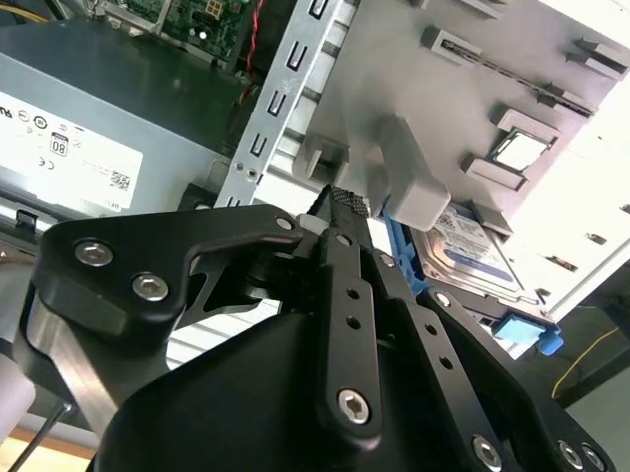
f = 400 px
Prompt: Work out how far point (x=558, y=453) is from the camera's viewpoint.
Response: 7.6 centimetres.

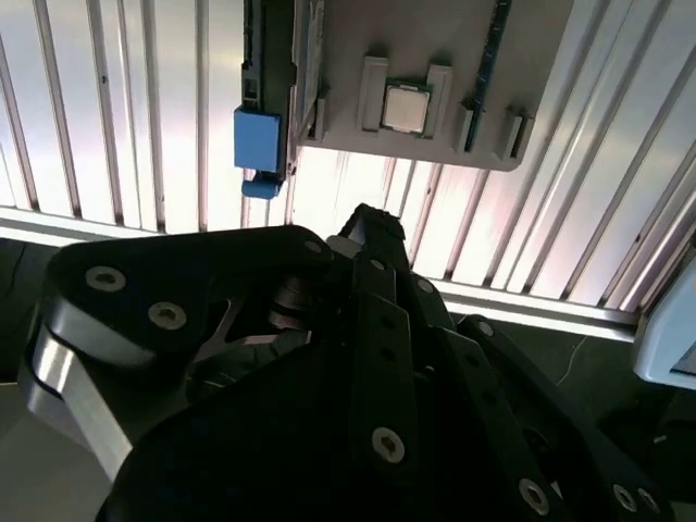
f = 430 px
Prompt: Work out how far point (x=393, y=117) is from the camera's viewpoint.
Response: 33.1 centimetres.

